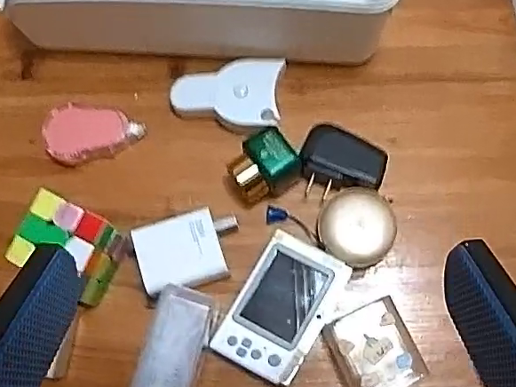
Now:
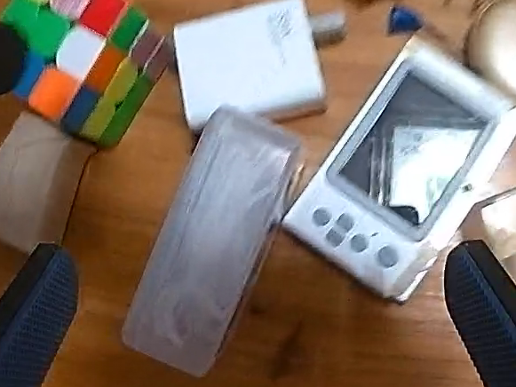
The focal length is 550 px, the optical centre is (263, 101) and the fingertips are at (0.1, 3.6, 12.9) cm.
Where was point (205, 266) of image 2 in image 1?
[166, 375]
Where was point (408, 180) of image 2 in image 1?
[283, 314]
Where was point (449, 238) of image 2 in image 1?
[311, 346]
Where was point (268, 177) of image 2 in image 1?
[198, 320]
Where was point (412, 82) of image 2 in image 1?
[281, 257]
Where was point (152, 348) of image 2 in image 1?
out of view
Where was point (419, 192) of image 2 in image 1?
[290, 320]
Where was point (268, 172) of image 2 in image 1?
[198, 318]
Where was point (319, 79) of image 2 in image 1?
[223, 260]
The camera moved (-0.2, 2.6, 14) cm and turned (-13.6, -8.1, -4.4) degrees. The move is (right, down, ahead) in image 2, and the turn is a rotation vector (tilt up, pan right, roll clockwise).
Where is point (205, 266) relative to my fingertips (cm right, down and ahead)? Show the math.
Same point in image 1: (166, 375)
Lens distortion: too large to triangulate
Estimated depth ~ 16.8 cm
Right of the camera ~ -1.8 cm
Down from the camera ~ 5.2 cm
From the fingertips = (right, down, depth) - fingertips = (-1.8, 5.2, 16.8) - (0.1, 3.6, 12.9) = (-1.9, 1.6, 3.9) cm
Is that point where the fingertips would close? no
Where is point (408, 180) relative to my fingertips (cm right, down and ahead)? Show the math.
Same point in image 1: (283, 314)
Lens distortion: too large to triangulate
Estimated depth ~ 19.3 cm
Right of the camera ~ 5.3 cm
Down from the camera ~ 2.9 cm
From the fingertips = (right, down, depth) - fingertips = (5.3, 2.9, 19.3) - (0.1, 3.6, 12.9) = (5.2, -0.7, 6.4) cm
Is that point where the fingertips would close? no
